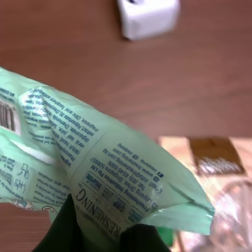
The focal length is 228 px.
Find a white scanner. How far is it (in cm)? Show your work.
Pixel: (148, 16)
Edge pixels: (120, 20), (176, 20)
Size in the image = 176 − 120 = 56 px
Physical size ≈ 9.8 cm
Depth = focal length × physical size ÷ size in the image = 228 × 9.8 ÷ 56 = 39.9 cm
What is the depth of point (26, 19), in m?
0.457
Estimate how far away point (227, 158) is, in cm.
34.3
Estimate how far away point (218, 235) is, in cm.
32.0
